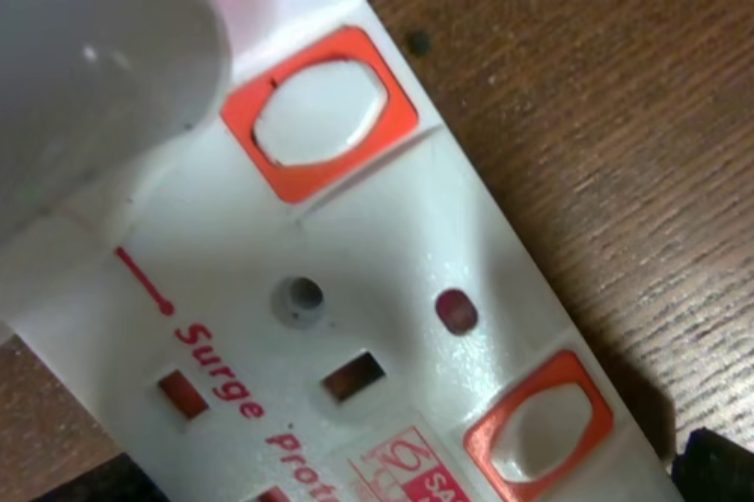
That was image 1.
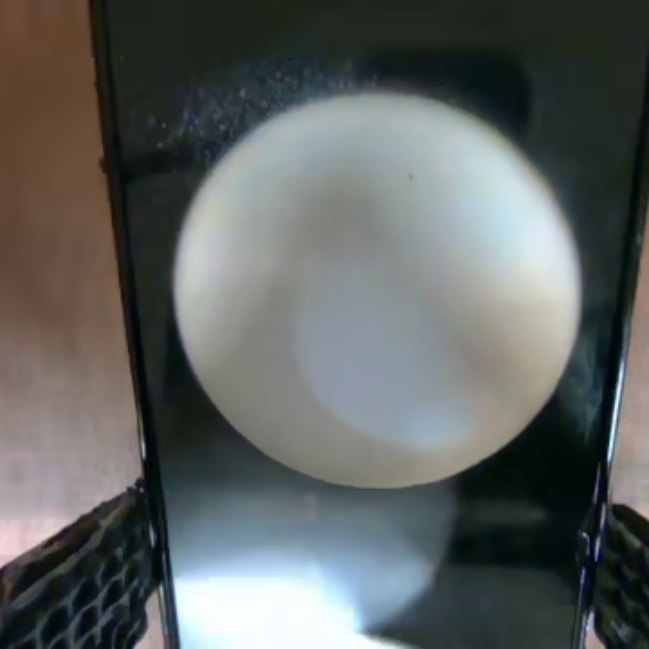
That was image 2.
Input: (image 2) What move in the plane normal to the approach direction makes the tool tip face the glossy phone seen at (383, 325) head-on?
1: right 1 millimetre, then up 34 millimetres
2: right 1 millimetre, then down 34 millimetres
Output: 1
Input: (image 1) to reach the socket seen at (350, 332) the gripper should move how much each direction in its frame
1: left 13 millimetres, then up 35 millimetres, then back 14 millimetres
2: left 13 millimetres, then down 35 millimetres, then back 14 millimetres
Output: 1
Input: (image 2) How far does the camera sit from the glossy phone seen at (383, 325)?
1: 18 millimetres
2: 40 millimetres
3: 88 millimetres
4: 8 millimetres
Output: 3
